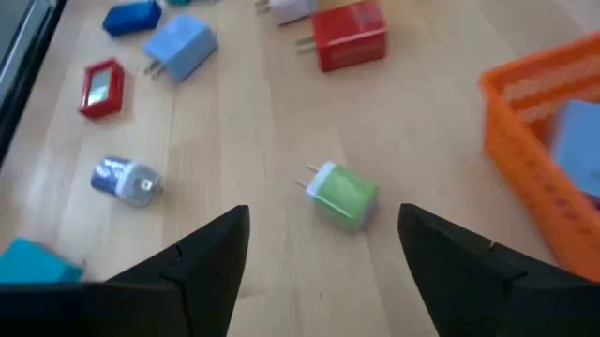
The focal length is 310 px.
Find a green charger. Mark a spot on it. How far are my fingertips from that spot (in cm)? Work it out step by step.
Where the fingertips would meet: at (328, 218), depth ≈ 10.9 cm
Green charger: at (342, 193), depth ≈ 17.4 cm
Ahead = object depth - fingertip depth = 17.4 - 10.9 = 6.5 cm
Right of the fingertips ≈ 1.4 cm
Down from the fingertips ≈ -0.3 cm
Distance = √(ahead² + right² + down²) = √(6.5² + 1.4² + (-0.3)²) = 6.7 cm
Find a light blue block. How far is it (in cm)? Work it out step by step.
Location: (182, 45)
Edge pixels: (162, 64), (204, 23)
Size in the image = √((204 - 162)² + (64 - 23)²) = 59 px
Real size ≈ 5.5 cm
Depth = focal length · real size / size in the image = 310 · 5.5 / 59 = 28.9 cm
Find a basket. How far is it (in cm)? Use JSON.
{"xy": [528, 88], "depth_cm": 16.4}
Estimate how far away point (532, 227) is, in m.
0.168
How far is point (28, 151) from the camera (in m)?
0.298
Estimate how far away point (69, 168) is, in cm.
27.4
